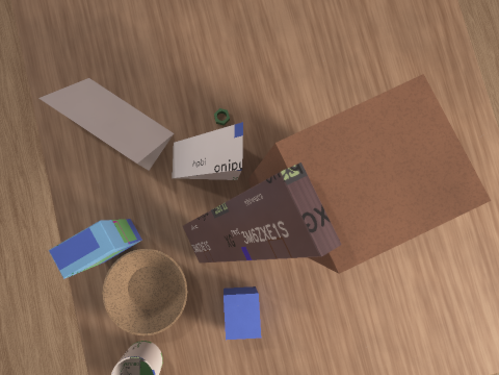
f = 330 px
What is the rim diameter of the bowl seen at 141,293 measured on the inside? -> About 3.3 inches.
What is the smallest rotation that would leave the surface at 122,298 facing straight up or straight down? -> About 43°.
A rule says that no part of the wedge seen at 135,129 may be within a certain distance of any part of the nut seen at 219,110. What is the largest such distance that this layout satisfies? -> About 2.0 inches.
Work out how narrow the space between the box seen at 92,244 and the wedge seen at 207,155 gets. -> About 2.6 inches.
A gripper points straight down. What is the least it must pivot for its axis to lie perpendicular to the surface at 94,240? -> About 0°.
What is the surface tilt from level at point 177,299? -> About 44°.
